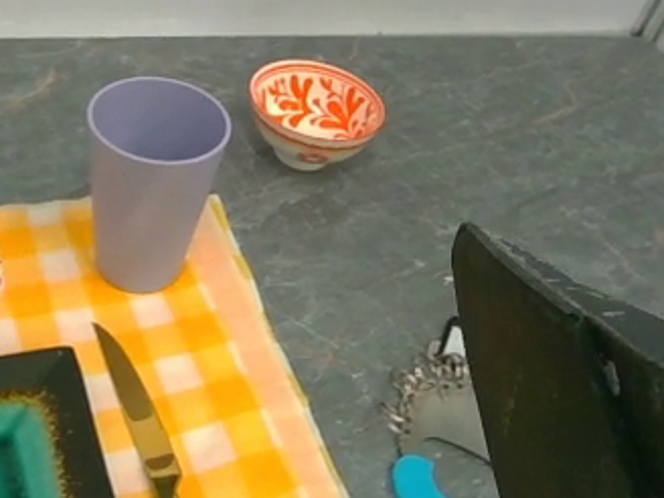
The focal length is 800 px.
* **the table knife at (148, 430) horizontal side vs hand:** left
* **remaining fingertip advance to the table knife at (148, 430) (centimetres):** 8.5
